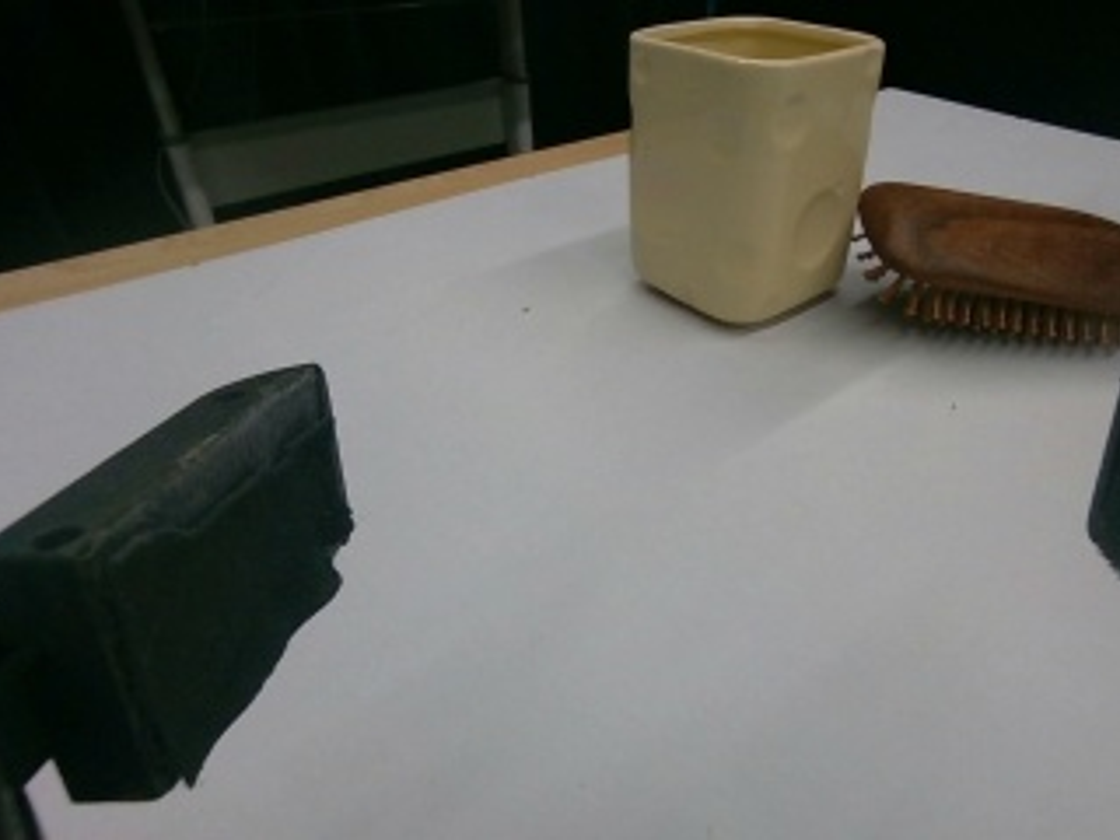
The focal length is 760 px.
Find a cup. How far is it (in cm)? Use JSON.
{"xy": [750, 85], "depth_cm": 26.7}
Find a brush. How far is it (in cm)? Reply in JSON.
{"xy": [1016, 271], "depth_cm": 30.6}
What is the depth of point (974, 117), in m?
0.623
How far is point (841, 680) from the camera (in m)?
0.191
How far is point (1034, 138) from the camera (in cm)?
57.9
